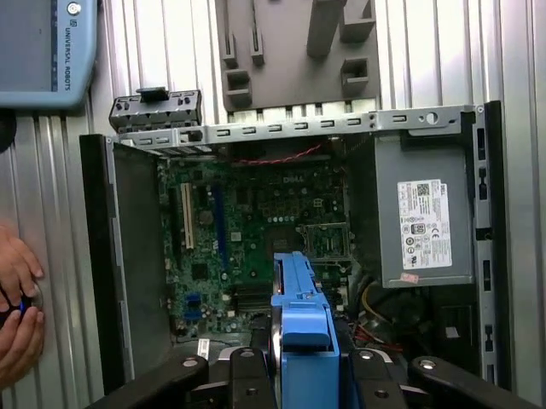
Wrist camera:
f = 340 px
Q1. Pixel (459, 313) or pixel (55, 233): which one is nearer the camera?
A1. Pixel (459, 313).

Q2. For this image, determine the depth of pixel (22, 192).
A2. Approximately 18.8 in.

Q3. What's the distance from my viewpoint to pixel (136, 158)?
A3. Approximately 14.8 in.

Q4. Depth estimate for pixel (62, 320), please.
A4. Approximately 19.1 in.

Q5. What's the z-distance of pixel (540, 172) from the camera?
A5. Approximately 17.3 in.

Q6. Estimate the distance from the camera to pixel (6, 196).
A6. Approximately 18.9 in.

Q7. Please determine how far apart pixel (55, 233) and pixel (6, 196) are.
A7. Approximately 3.5 in.

